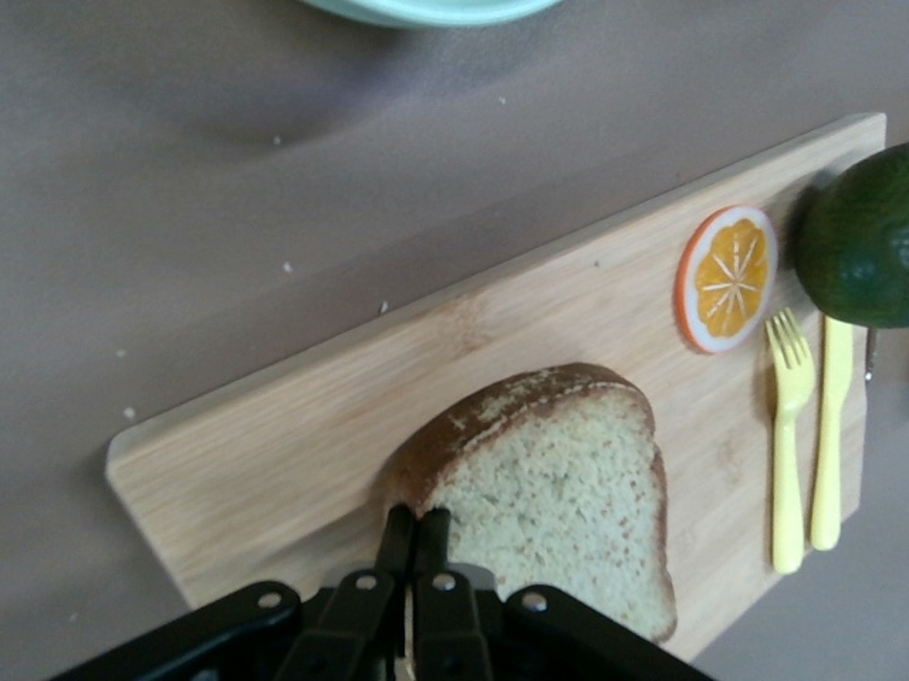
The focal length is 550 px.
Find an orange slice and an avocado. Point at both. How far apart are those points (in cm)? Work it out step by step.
Orange slice: at (727, 270), depth ~ 21.1 cm
Avocado: at (850, 248), depth ~ 19.6 cm
Gap across the image ~ 3.7 cm
Depth gap = 21.1 - 19.6 = 1.5 cm
Straight-line distance = sqrt(gap across the image**2 + depth gap**2) = sqrt(3.7**2 + 1.5**2) = 4.0 cm
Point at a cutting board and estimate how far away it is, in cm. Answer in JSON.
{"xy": [245, 485], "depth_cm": 14.5}
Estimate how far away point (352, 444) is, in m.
0.157
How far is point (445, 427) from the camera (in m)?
0.162
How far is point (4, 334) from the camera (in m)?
0.122
